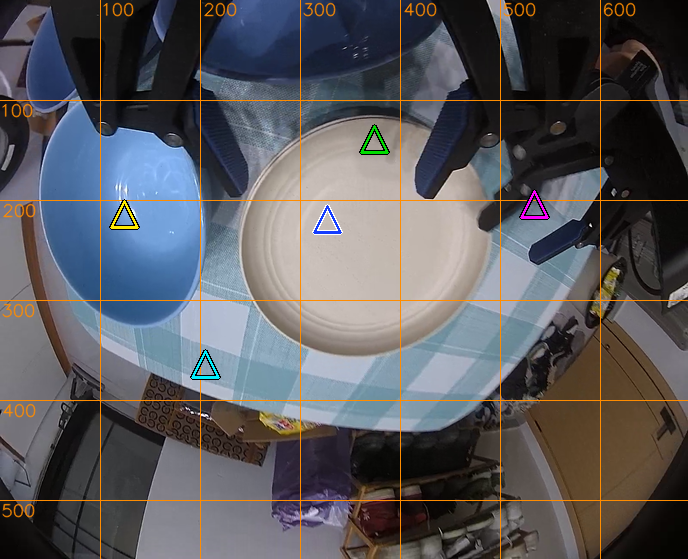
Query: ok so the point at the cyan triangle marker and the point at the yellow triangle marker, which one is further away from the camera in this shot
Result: the point at the cyan triangle marker
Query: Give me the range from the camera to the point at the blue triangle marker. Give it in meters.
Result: 0.205 m
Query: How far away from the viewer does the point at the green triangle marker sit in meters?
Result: 0.169 m
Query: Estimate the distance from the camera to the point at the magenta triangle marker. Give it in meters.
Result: 0.214 m
